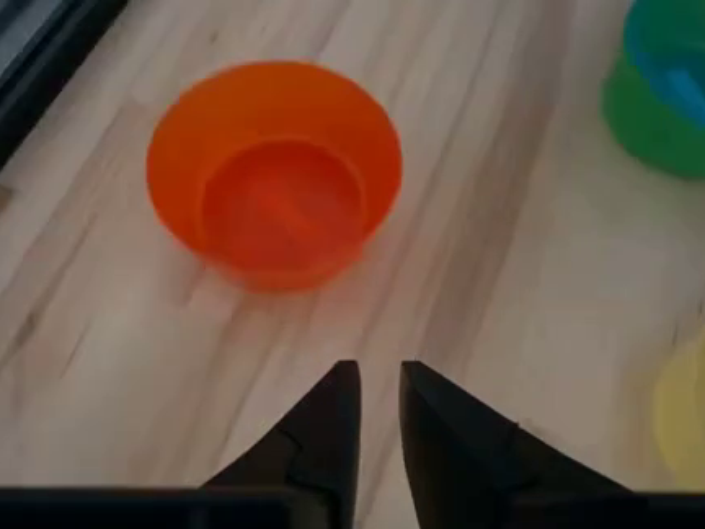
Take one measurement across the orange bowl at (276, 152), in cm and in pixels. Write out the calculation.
Physical size ≈ 11.5 cm
Opposite edges: (210, 259), (337, 73)
Size in pixels = √((337 − 210)² + (259 − 73)²) = 225 px
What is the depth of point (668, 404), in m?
0.251
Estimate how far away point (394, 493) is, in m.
0.235
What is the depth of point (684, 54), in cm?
31.9
